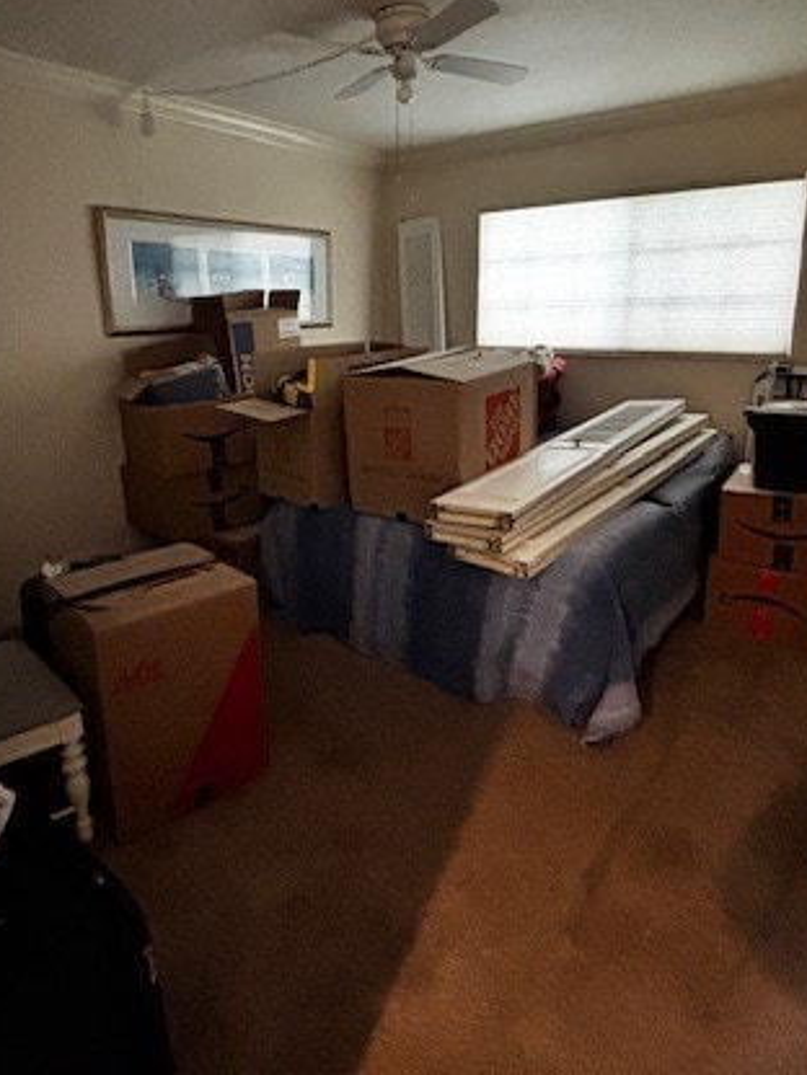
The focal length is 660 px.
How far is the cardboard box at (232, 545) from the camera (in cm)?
296.9
